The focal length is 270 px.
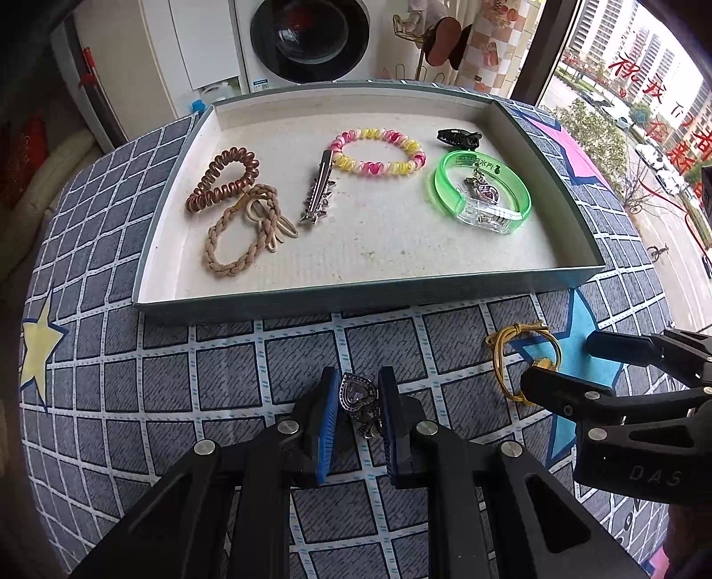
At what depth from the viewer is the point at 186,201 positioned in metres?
0.16

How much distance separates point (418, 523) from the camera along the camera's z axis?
10.6 centimetres

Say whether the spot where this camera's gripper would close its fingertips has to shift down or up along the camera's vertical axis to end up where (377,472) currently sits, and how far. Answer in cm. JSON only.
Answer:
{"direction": "down", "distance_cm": 4.8}

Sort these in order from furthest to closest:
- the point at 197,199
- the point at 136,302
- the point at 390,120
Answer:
the point at 390,120 → the point at 197,199 → the point at 136,302

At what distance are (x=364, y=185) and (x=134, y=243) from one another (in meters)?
0.19

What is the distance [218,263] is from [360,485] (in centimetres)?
14.6

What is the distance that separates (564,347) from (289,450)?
17.4 centimetres

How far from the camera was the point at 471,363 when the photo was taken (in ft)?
0.46

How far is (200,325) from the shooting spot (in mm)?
141

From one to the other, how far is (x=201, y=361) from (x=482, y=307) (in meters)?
0.17

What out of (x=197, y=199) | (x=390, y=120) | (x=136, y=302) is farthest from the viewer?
(x=390, y=120)

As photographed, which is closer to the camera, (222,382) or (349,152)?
(222,382)

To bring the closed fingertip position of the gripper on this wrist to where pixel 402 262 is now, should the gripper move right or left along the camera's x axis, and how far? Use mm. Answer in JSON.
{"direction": "right", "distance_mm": 25}

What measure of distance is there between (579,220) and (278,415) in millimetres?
237

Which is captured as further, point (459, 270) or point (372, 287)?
point (459, 270)

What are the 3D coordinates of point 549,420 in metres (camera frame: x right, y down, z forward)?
(0.116, 0.071, 0.127)

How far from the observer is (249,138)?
0.665 ft

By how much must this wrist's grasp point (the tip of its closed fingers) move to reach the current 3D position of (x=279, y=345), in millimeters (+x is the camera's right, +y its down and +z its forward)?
(-41, -13, 8)

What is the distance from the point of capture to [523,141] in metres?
0.19

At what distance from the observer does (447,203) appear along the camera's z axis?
0.17 metres

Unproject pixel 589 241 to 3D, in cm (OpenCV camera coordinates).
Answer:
(16.6, -4.6, 14.2)

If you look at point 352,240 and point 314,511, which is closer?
point 314,511

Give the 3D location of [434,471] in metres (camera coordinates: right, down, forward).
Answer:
(0.020, 0.045, 0.062)

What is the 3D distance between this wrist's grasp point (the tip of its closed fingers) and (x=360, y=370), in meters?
0.006

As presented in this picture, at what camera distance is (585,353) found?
143 millimetres

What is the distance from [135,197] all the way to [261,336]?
0.20 m

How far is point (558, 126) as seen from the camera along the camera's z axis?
0.900 ft
